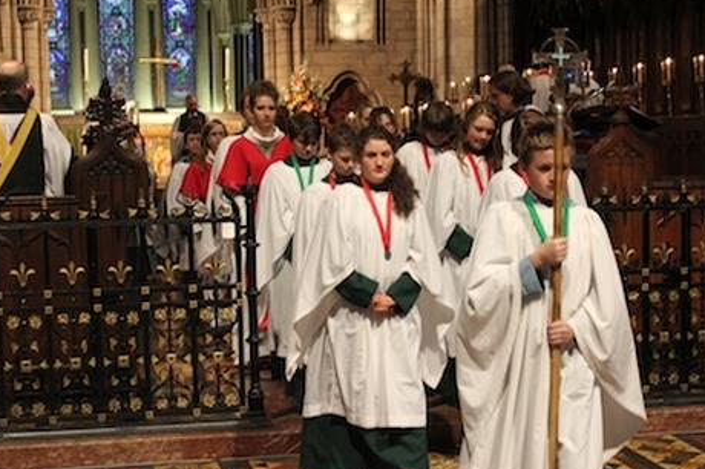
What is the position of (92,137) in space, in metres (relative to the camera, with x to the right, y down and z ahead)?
(-2.52, -0.94, 13.82)

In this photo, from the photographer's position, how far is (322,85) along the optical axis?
25.6m

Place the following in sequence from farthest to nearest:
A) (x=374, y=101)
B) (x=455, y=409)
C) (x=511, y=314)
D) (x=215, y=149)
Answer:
(x=374, y=101), (x=215, y=149), (x=455, y=409), (x=511, y=314)

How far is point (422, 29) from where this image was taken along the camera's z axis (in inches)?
960

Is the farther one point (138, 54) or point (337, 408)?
point (138, 54)

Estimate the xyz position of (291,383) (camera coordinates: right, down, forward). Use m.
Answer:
(-0.33, 0.82, 7.78)

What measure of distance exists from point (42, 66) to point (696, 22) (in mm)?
13948

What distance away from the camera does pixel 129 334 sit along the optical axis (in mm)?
7907

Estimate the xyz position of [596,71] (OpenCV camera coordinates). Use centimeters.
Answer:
(307, -205, 1786)

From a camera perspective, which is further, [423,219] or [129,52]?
[129,52]

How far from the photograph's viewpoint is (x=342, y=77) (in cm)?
2575

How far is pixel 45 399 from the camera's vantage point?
771 cm

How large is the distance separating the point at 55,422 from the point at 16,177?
166 cm

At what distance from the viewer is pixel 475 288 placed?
5.10m

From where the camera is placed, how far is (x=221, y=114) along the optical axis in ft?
99.8

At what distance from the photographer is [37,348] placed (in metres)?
7.61

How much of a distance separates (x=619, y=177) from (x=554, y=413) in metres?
4.47

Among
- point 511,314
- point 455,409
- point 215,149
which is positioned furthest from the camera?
point 215,149

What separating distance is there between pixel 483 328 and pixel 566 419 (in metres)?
0.44

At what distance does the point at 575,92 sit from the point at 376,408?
591cm

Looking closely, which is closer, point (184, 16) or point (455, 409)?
point (455, 409)

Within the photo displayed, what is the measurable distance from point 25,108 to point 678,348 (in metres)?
4.17

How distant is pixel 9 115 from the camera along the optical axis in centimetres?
855
